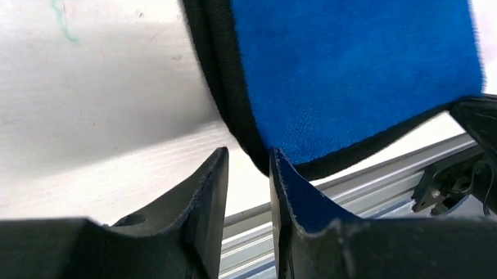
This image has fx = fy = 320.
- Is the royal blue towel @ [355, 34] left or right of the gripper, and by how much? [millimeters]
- Right by 54 millimeters.
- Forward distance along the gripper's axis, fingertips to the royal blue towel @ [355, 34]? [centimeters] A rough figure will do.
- 5 centimeters.
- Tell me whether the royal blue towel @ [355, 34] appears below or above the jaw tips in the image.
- Above.
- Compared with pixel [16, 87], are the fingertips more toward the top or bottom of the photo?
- Bottom.
